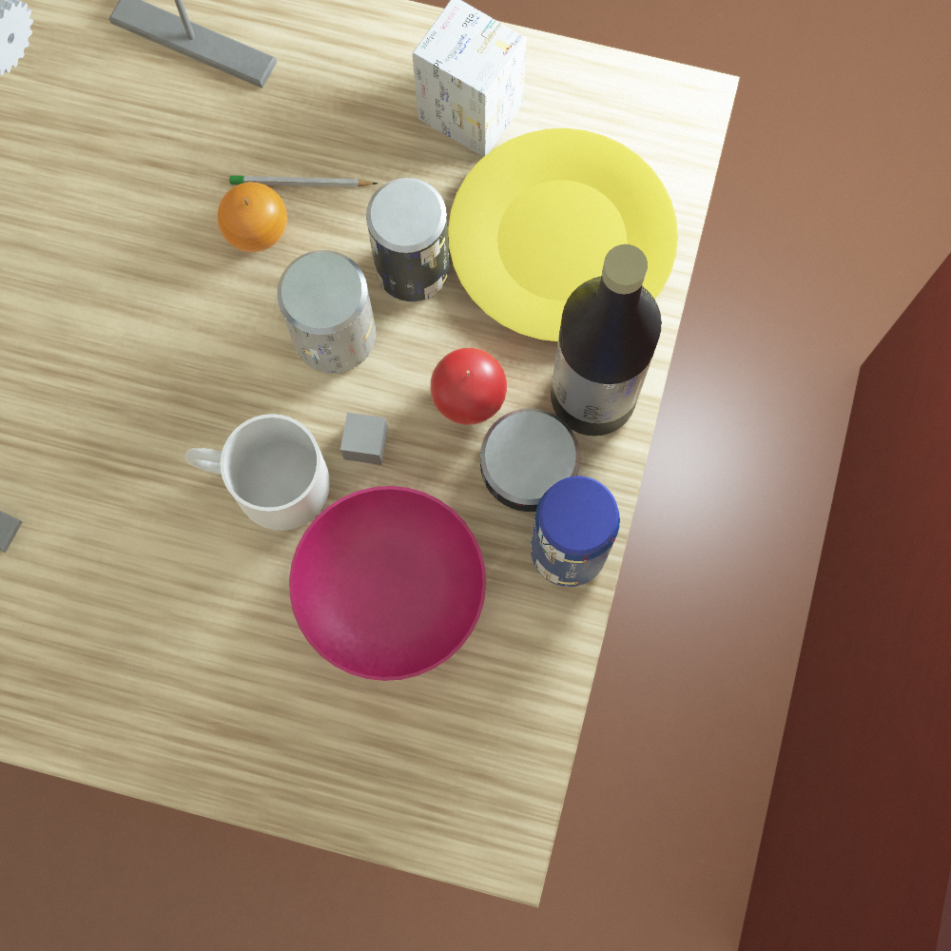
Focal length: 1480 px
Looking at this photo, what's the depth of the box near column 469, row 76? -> 1.25 m
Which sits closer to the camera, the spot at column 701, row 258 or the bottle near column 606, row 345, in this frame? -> the bottle near column 606, row 345
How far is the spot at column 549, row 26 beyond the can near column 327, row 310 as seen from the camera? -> 0.94 m
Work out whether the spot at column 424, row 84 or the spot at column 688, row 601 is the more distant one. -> the spot at column 688, row 601
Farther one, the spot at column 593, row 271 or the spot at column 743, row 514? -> the spot at column 743, row 514
